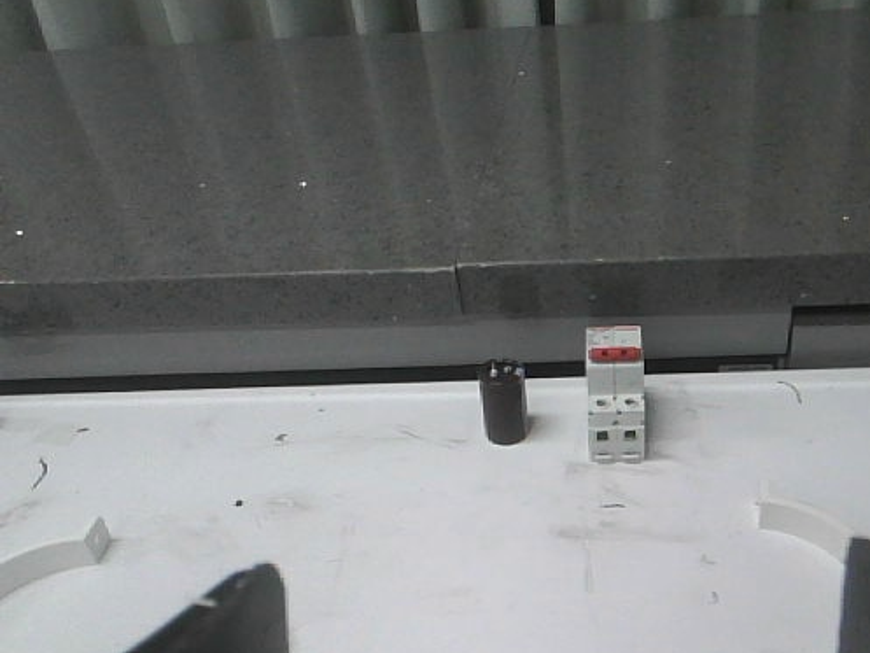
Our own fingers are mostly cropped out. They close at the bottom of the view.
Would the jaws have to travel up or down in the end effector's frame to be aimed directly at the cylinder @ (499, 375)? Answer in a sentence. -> The gripper should go down.
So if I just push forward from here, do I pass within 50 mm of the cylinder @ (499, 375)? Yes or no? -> no
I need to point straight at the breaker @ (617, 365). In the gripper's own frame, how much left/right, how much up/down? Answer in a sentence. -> Move the gripper 32 mm to the right and 96 mm down.
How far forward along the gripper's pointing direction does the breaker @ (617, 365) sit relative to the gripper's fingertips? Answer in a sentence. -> The breaker @ (617, 365) is 391 mm ahead.
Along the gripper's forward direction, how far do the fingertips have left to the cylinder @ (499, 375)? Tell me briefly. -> 413 mm or so.
